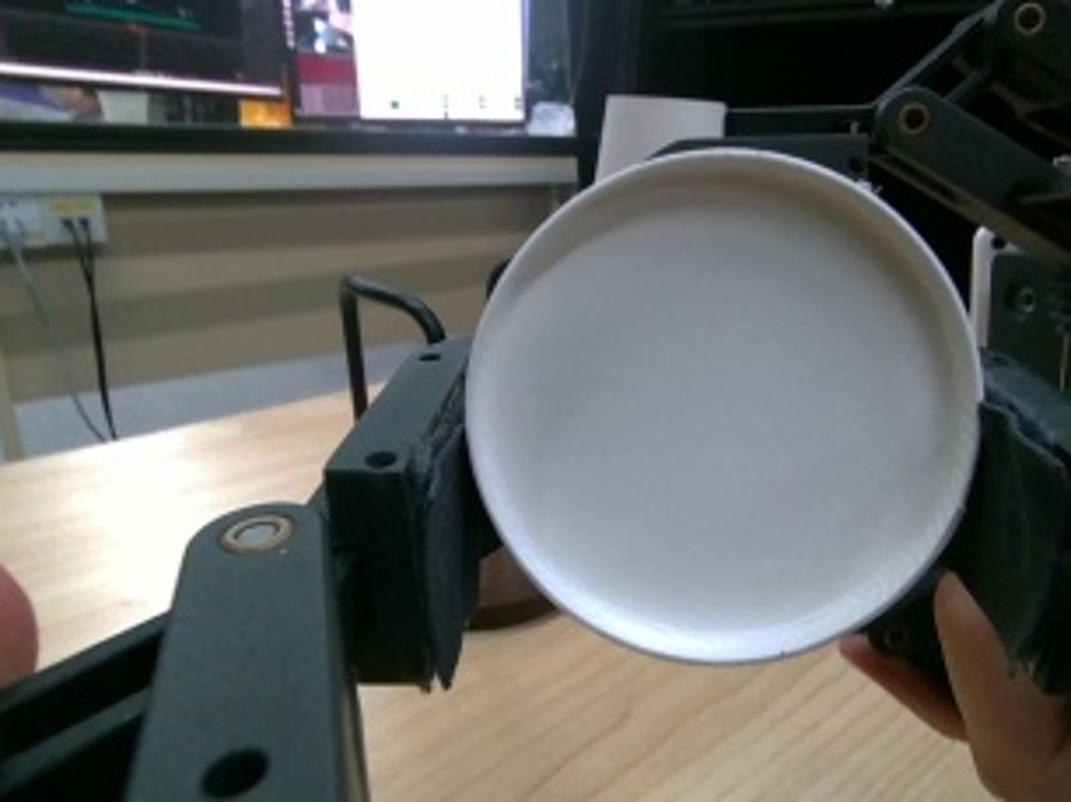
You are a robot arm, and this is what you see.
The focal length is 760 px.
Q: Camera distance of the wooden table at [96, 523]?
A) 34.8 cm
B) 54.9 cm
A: A
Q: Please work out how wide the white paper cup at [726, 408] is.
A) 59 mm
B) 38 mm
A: A
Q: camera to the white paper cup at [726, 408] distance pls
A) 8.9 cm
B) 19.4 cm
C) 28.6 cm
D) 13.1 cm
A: A
